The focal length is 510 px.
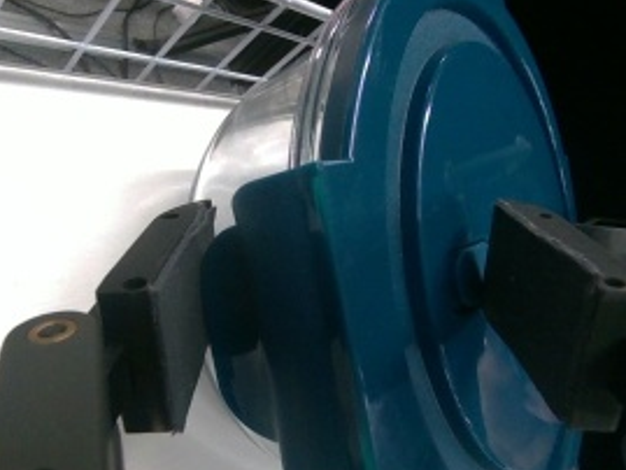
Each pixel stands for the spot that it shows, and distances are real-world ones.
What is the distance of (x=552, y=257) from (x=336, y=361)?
4.0 cm

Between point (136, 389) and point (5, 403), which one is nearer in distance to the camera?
point (5, 403)

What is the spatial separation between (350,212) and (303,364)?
0.085 ft

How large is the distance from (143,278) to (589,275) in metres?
0.067

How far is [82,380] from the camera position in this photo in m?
0.062

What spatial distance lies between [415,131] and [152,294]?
6.1 cm

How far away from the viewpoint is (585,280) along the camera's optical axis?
2.93 inches

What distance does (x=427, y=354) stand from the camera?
0.101 m

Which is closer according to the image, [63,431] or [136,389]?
[63,431]

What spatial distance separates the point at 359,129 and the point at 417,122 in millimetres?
23

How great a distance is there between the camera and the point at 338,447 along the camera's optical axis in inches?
3.21

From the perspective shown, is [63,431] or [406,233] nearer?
[63,431]

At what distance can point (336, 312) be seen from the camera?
0.079m

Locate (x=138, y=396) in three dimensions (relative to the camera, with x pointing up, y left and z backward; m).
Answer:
(-0.026, 0.028, -0.079)

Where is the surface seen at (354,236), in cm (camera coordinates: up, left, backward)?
(0.0, -0.7, -8.2)

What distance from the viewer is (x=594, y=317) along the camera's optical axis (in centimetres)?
7.3

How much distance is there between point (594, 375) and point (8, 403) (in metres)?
0.082

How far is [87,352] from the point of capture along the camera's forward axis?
6.6 centimetres

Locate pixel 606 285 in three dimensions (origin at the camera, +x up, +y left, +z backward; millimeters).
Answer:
(-7, -42, -72)

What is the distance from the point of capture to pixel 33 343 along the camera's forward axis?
0.068m

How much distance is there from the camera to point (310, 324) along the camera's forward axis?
81 mm
